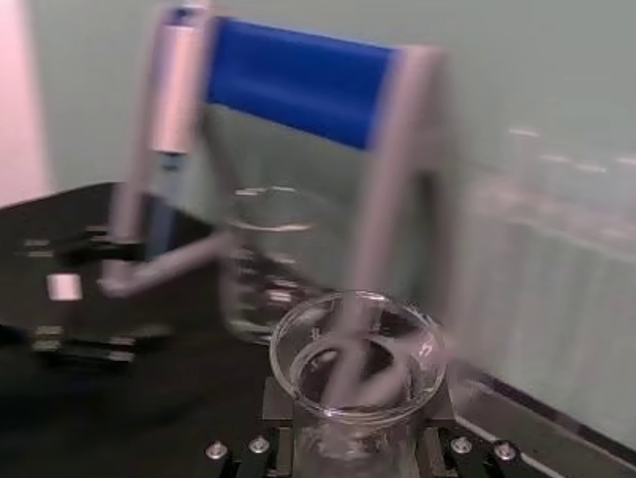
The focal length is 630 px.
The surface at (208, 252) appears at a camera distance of 68.0cm.
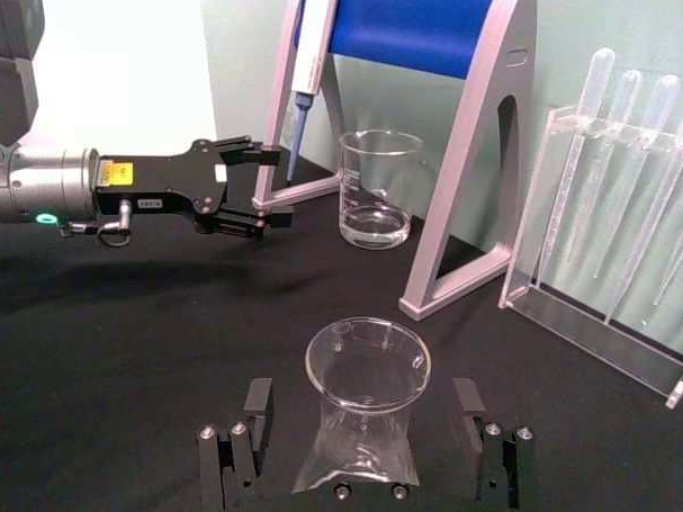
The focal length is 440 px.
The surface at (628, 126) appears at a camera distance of 30.9cm.
